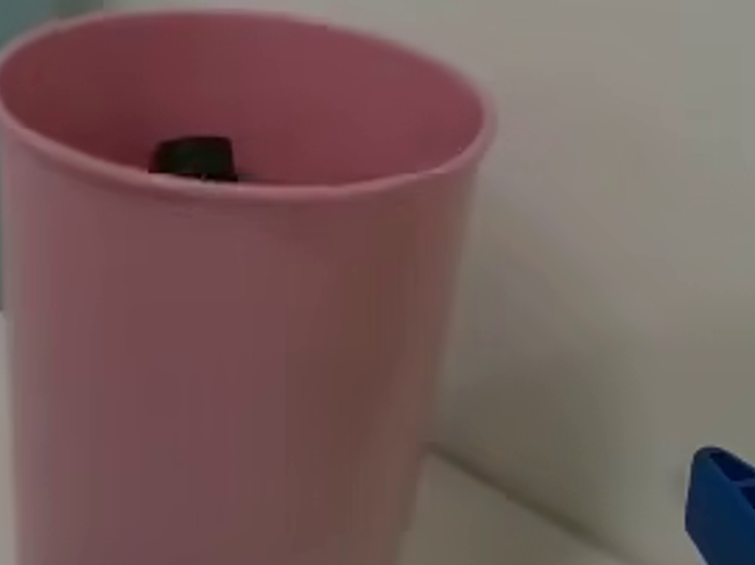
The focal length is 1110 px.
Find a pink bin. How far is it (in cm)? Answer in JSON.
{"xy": [219, 448], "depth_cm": 33.1}
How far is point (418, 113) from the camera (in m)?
0.399
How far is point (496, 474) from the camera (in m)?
0.530
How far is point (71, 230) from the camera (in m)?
0.311
